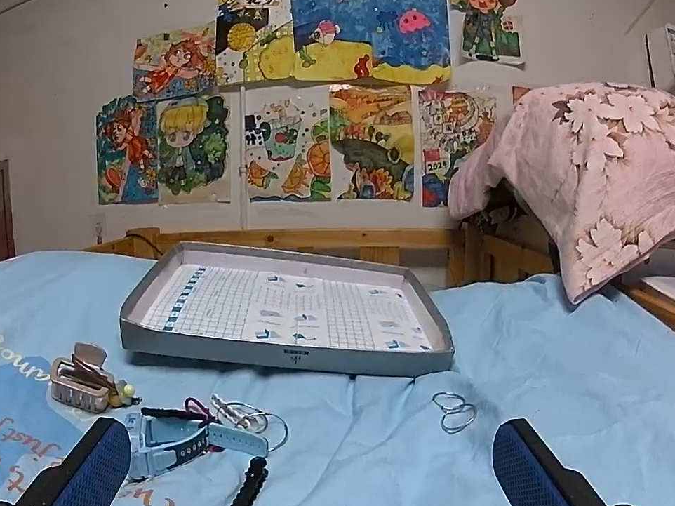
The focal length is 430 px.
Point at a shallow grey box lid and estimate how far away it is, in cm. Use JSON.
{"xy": [288, 356], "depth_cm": 41.9}
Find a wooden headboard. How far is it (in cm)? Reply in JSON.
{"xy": [305, 239], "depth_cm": 131.8}
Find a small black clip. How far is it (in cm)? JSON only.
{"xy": [250, 486], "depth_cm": 26.7}
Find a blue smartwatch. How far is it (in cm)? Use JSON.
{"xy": [172, 446], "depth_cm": 29.0}
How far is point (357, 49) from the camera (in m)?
1.19
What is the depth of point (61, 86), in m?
1.30
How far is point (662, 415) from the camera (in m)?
0.23
